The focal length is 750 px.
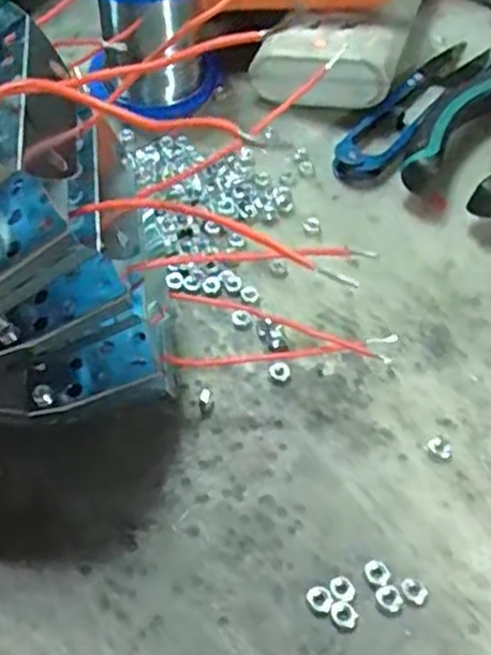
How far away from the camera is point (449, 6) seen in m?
0.403

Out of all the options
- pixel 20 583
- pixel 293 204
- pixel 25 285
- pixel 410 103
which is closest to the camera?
pixel 25 285

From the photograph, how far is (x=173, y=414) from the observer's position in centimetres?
25.7

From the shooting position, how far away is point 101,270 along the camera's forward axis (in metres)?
0.200

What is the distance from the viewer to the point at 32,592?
22.1 centimetres

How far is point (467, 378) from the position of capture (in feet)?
0.889

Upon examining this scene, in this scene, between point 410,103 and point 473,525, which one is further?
point 410,103

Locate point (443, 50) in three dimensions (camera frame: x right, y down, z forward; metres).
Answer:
(0.098, -0.138, 0.382)

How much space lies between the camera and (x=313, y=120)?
1.152 ft

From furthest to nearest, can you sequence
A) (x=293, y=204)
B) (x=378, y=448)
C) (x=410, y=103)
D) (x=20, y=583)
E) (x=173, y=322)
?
(x=410, y=103) → (x=293, y=204) → (x=173, y=322) → (x=378, y=448) → (x=20, y=583)

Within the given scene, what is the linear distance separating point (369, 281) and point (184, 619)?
0.142m

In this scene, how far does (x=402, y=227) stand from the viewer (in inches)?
12.37

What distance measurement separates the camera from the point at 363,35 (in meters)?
0.336

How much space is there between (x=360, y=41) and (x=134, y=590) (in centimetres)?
24.6

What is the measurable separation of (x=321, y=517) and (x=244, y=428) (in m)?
0.038

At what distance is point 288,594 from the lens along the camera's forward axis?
0.226m

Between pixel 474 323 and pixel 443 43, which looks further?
pixel 443 43

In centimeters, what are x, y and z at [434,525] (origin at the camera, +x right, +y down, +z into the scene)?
(5.7, 6.1, 23.9)

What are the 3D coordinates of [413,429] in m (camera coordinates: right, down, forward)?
(0.055, 0.034, 0.257)

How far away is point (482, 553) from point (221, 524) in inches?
3.08

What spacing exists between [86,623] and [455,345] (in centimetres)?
15.8

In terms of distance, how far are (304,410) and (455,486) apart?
0.172 ft

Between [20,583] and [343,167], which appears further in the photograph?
[343,167]
